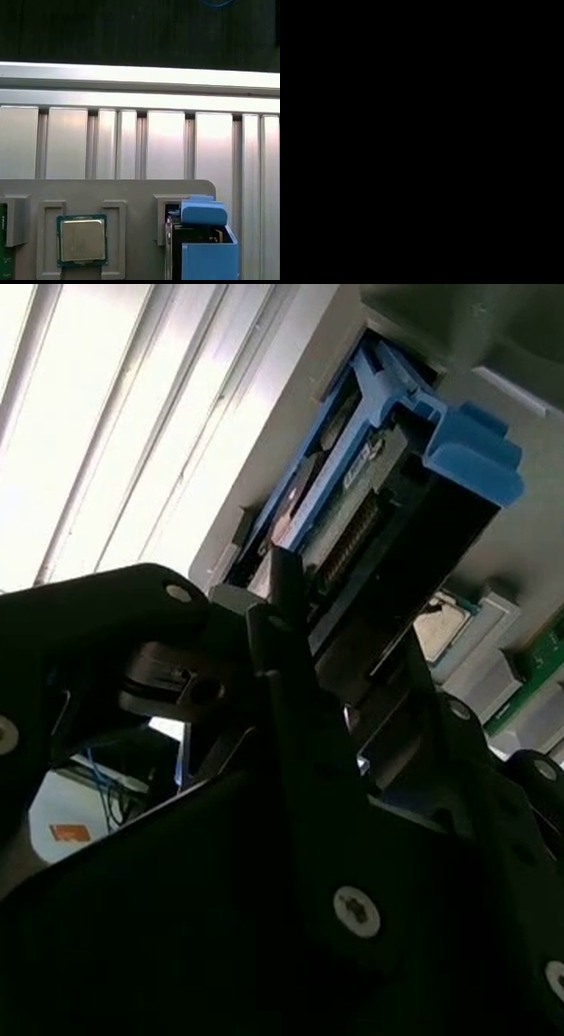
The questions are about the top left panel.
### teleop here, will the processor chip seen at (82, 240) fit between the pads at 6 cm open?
yes

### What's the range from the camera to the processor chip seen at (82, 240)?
Depth: 26.1 cm.

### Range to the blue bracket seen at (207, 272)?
About 12.1 cm.

